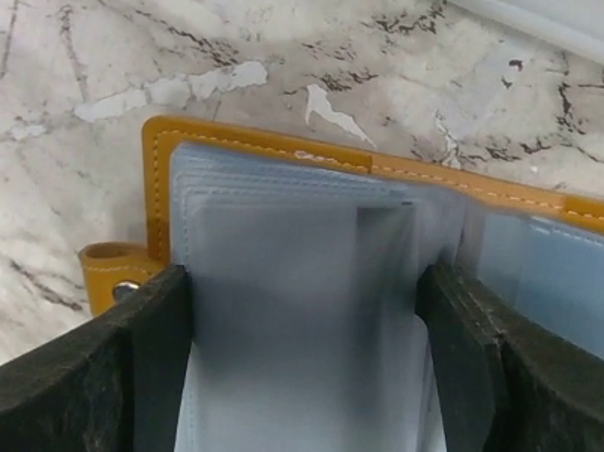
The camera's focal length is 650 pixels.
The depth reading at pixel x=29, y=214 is 20.8cm.
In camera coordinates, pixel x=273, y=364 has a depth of 15.0cm.
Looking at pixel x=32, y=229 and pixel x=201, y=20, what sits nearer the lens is pixel x=201, y=20.
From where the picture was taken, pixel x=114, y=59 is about 17.4cm away.
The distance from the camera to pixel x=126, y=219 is 19.1cm.
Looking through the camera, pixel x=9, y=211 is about 21.2cm away.
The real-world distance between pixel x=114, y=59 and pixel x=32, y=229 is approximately 6.8cm.
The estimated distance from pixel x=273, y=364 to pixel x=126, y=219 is 6.9cm.
